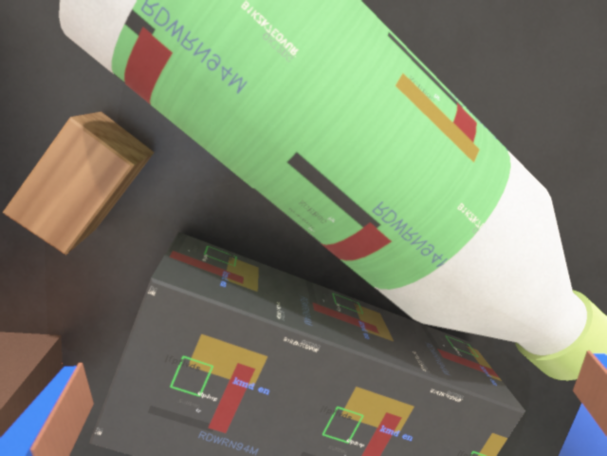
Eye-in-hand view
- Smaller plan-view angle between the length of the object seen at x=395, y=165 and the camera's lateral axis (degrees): 41 deg
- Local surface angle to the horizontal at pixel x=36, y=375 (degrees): 90 deg
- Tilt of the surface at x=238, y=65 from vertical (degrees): 79 deg
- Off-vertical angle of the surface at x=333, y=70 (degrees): 71 deg
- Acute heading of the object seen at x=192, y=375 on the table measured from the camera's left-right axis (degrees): 24 deg
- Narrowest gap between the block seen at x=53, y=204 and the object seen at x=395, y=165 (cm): 2 cm
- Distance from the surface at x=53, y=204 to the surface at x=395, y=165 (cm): 10 cm
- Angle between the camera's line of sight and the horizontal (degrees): 72 deg
